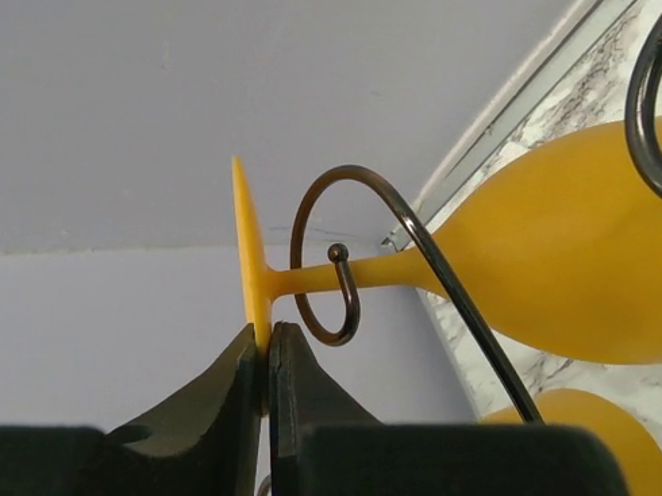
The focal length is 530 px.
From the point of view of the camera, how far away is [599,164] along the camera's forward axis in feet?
0.47

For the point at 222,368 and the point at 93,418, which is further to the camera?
the point at 93,418

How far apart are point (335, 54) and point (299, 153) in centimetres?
10.7

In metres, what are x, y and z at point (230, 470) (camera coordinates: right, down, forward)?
(-0.015, 0.034, 0.078)

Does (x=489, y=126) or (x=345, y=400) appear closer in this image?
(x=345, y=400)

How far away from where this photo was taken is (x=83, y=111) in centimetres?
37.9

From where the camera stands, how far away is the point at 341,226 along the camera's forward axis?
631 millimetres

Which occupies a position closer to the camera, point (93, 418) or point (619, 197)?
point (619, 197)

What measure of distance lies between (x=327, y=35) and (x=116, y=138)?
0.18 metres

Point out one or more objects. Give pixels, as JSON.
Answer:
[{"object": "orange wine glass", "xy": [561, 262]}]

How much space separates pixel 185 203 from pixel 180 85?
0.14 meters

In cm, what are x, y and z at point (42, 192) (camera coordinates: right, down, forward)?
(-23.8, -4.6, 42.2)

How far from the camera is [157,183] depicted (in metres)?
0.47

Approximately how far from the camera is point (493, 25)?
452 mm

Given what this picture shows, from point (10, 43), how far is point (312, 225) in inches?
13.94

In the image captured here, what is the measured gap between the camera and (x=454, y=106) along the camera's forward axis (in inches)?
20.50

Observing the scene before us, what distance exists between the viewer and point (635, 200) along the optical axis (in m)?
0.14

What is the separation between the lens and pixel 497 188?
16.0 cm
